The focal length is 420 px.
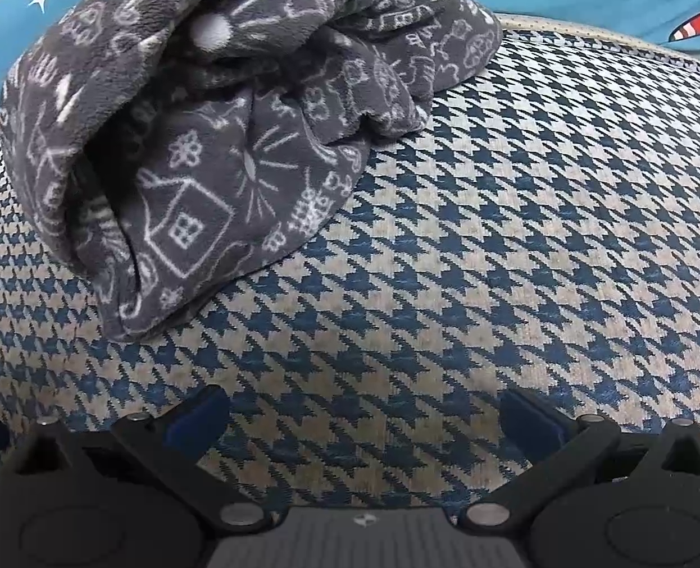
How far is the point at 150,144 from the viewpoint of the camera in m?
0.154

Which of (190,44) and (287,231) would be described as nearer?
(190,44)

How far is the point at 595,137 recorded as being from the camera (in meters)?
0.249

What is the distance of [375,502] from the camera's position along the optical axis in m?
0.155

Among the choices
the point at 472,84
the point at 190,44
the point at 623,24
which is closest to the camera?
the point at 190,44

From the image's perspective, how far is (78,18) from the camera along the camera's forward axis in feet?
0.357

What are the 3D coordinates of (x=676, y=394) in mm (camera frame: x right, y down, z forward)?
(162, 55, 156)

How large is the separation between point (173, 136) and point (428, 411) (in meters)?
0.160

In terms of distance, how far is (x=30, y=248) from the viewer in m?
0.259

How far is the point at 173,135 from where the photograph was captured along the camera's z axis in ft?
0.519

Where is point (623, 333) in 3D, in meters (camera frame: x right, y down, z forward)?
(0.137, 0.024, 0.177)

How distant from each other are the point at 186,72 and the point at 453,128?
0.177m

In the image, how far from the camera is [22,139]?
118 millimetres

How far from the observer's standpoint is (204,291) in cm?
20.8

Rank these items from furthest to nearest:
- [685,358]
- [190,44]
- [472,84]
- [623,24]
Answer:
1. [623,24]
2. [472,84]
3. [685,358]
4. [190,44]

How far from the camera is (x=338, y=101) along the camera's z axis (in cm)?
21.3

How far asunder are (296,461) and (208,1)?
19.6cm

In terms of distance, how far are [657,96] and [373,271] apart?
1.045ft

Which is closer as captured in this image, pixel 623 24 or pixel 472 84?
pixel 472 84

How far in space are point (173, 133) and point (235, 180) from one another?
35 millimetres

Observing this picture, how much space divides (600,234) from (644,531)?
0.207 metres

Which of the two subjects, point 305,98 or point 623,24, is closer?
point 305,98

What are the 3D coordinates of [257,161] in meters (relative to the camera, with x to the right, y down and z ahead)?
(-0.047, -0.062, 0.203)
